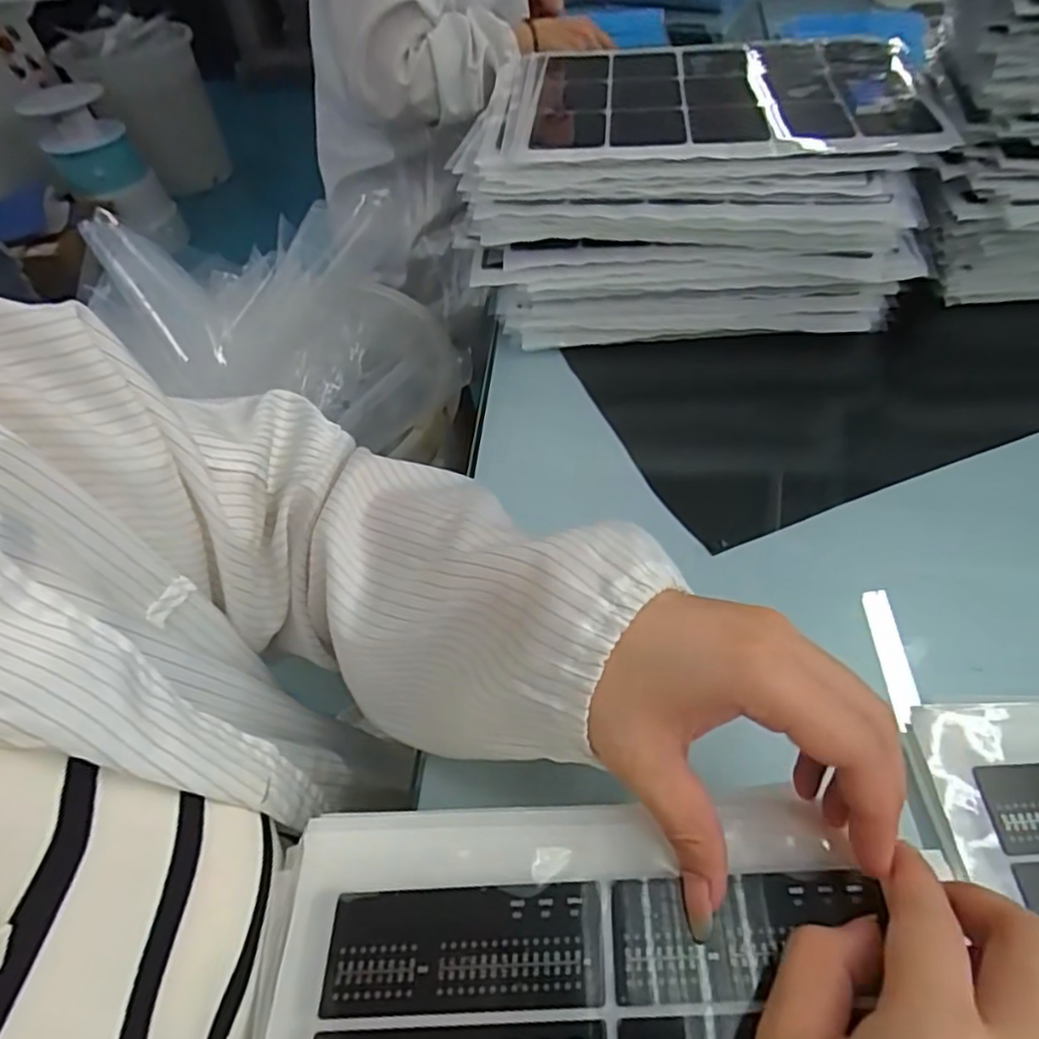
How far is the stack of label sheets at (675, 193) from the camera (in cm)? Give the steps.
Endpoints: (451, 167), (961, 141)
True span ≈ 40.2 cm
Span in the image = √((961 - 451)² + (167 - 141)²) = 511 px
Focal length ≈ 660 px
Distance from the camera = focal length · true span / span in the image = 660 · 40.2 / 511 = 51.9 cm
